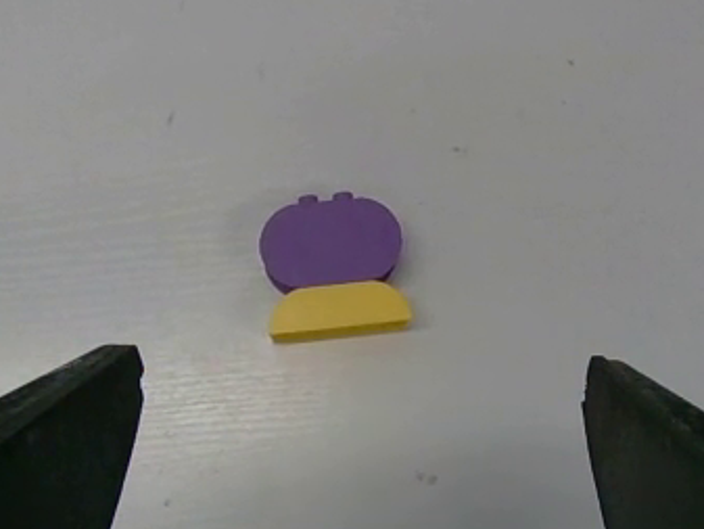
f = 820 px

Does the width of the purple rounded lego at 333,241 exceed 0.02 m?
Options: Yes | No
Yes
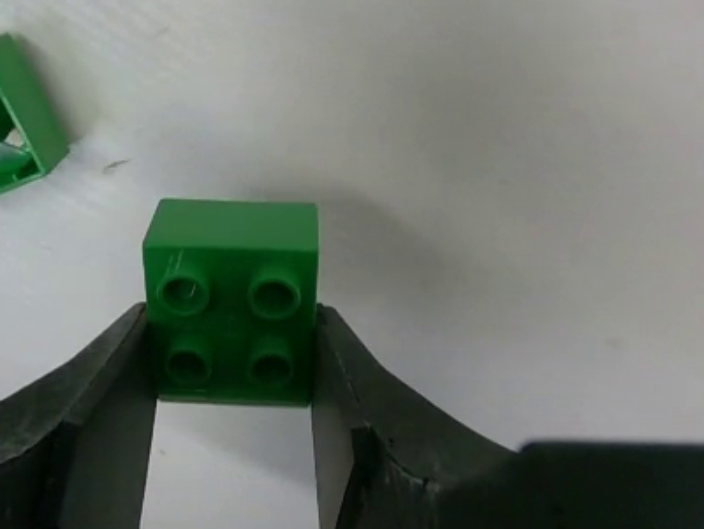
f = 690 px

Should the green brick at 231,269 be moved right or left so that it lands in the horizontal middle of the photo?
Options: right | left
right
